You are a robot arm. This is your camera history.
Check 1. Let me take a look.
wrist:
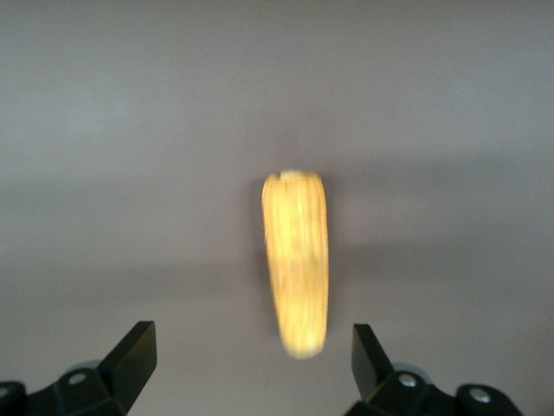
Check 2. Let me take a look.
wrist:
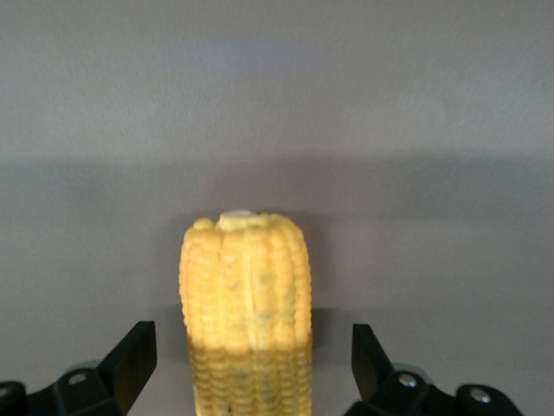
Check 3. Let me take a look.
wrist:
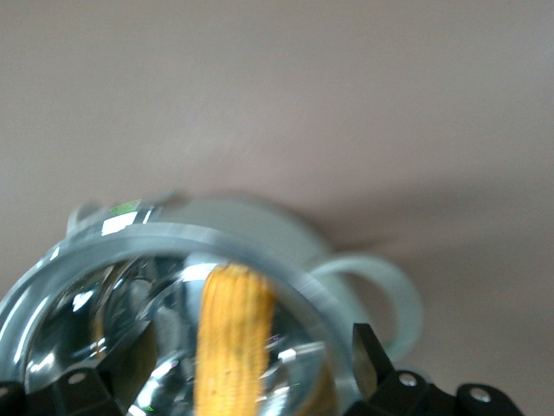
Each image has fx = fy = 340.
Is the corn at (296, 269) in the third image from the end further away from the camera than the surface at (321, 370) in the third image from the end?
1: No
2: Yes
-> 1
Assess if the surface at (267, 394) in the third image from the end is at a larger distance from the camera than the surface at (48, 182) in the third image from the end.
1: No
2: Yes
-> 2
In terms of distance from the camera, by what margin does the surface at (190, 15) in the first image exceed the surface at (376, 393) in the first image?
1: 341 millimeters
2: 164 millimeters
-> 2
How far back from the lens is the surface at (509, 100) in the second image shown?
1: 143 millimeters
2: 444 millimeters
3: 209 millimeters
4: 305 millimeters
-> 1
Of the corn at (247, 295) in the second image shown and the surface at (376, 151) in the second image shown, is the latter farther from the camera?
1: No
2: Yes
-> 2
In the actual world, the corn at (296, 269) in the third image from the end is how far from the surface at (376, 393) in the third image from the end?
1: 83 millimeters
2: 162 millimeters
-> 2
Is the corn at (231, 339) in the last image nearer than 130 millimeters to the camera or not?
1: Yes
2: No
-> 2
